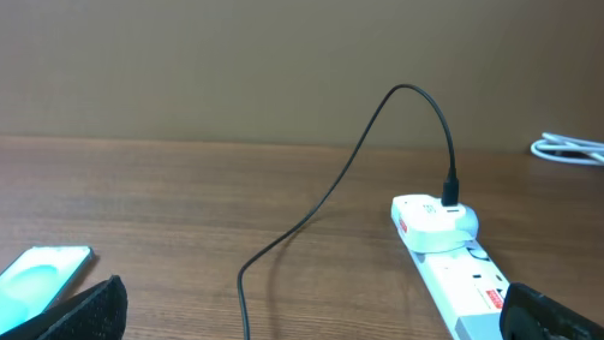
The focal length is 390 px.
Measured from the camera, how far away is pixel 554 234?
422 mm

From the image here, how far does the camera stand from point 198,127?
65.4cm

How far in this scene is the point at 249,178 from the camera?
0.54 metres

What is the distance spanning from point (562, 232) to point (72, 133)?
748 millimetres

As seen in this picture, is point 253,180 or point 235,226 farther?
point 253,180

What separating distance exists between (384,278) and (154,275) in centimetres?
21.7

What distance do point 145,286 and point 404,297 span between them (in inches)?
9.15

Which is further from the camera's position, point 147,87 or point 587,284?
point 147,87

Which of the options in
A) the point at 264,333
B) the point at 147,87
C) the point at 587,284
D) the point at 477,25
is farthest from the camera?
the point at 147,87

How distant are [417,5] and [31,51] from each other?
596 mm

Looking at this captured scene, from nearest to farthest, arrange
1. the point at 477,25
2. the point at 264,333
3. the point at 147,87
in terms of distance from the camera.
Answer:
the point at 264,333
the point at 477,25
the point at 147,87

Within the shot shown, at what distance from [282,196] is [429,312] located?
235mm

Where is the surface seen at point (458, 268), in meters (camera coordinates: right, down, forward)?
(0.138, 0.087, 0.340)

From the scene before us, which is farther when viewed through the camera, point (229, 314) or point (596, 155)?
point (596, 155)

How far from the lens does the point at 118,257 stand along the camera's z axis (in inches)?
15.61

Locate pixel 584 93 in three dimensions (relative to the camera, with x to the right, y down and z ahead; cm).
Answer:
(42.5, -11.6, 56.4)

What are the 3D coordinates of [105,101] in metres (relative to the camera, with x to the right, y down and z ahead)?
(-0.325, -0.113, 0.647)

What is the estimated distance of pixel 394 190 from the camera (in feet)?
1.68

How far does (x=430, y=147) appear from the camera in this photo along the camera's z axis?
0.63 m

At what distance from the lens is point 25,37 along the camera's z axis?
60.9 cm

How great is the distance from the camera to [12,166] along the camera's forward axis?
58.2 cm

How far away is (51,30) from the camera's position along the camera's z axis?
0.60 meters

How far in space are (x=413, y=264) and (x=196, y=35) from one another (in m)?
0.45
